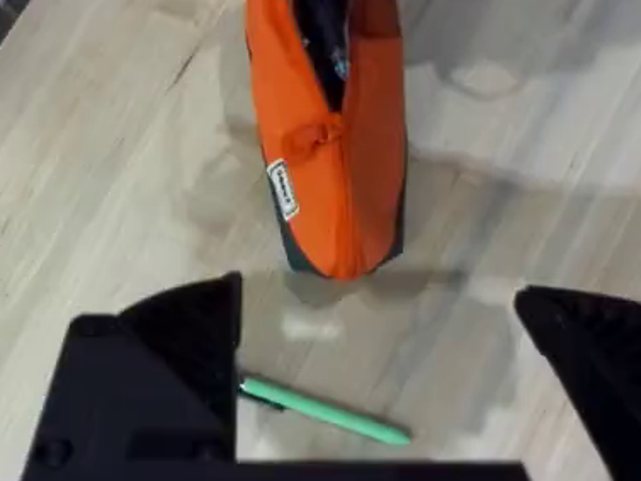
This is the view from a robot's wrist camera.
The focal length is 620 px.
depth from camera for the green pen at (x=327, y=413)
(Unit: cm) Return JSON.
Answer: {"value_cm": 41.1}
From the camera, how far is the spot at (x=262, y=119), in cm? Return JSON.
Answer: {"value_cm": 38.2}
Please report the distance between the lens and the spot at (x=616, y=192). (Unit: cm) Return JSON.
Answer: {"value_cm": 44.6}
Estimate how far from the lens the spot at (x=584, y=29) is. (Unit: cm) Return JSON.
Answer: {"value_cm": 46.5}
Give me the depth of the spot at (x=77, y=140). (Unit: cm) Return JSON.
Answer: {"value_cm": 44.5}
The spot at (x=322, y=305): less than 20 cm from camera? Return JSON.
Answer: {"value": false}
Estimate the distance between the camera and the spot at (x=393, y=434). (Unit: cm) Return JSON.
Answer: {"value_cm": 41.0}
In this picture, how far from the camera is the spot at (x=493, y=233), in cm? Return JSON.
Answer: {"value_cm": 44.0}
